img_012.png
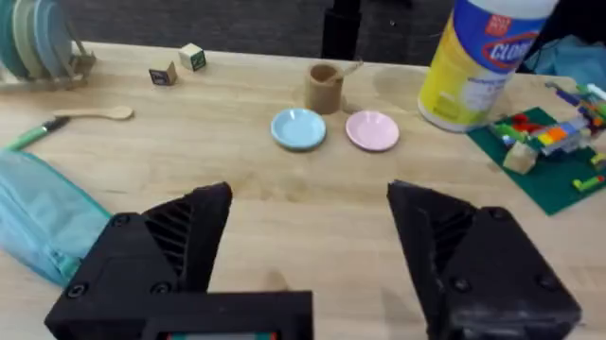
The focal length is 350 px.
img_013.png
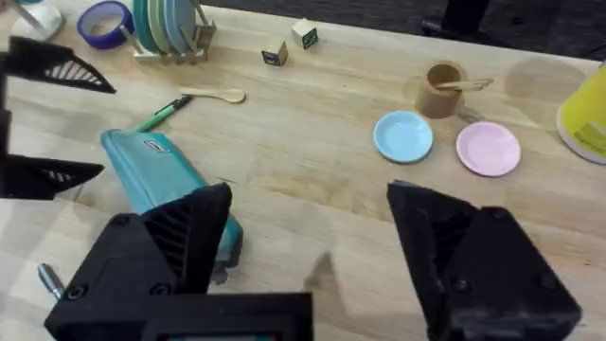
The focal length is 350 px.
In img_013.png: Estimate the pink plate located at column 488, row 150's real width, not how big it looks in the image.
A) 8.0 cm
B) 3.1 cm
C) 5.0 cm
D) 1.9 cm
A
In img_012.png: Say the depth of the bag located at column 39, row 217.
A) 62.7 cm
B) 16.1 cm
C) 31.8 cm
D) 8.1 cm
C
